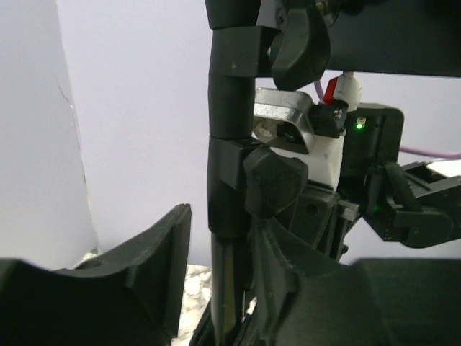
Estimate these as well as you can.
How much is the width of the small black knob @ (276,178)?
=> approx. 22 mm
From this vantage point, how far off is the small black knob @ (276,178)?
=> approx. 101 mm
